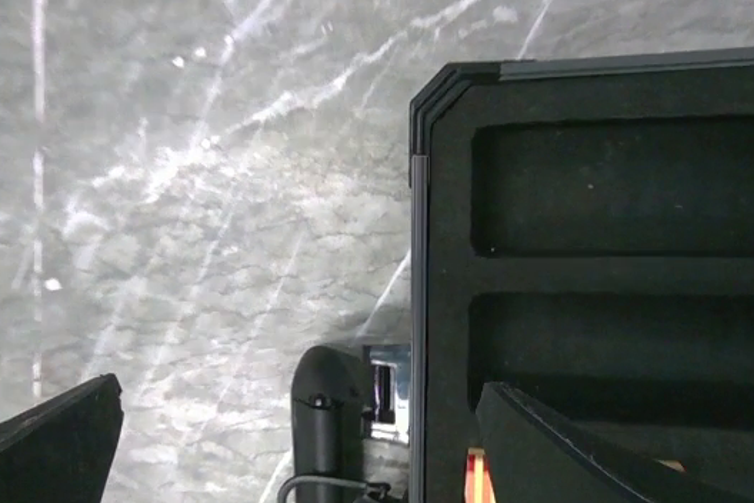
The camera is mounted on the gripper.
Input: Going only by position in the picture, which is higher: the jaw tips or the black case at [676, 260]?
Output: The black case at [676, 260].
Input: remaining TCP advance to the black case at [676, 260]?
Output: Around 1.8 in.
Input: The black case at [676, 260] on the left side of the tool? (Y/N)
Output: N.
